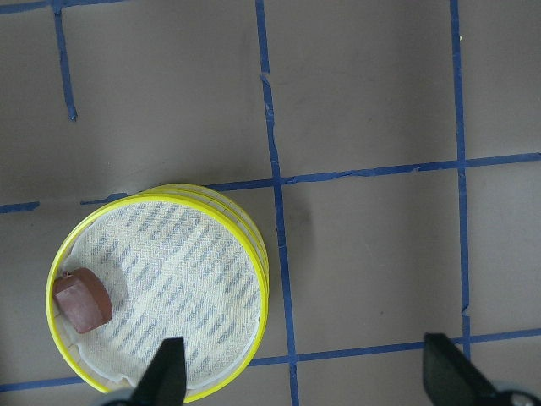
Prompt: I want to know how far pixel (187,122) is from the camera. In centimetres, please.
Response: Along the camera's viewing axis, pixel (187,122) is 48.5 centimetres out.

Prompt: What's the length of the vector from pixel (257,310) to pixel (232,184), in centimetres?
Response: The distance from pixel (257,310) to pixel (232,184) is 16.1 centimetres.

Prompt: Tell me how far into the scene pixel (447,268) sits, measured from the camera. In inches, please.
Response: Pixel (447,268) is at a depth of 20.3 inches.

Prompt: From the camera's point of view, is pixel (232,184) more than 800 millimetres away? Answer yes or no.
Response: no

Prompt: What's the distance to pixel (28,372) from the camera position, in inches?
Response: Measured from the camera, pixel (28,372) is 20.5 inches away.

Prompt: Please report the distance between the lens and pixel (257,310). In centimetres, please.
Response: Pixel (257,310) lies at roughly 42.0 centimetres from the camera.

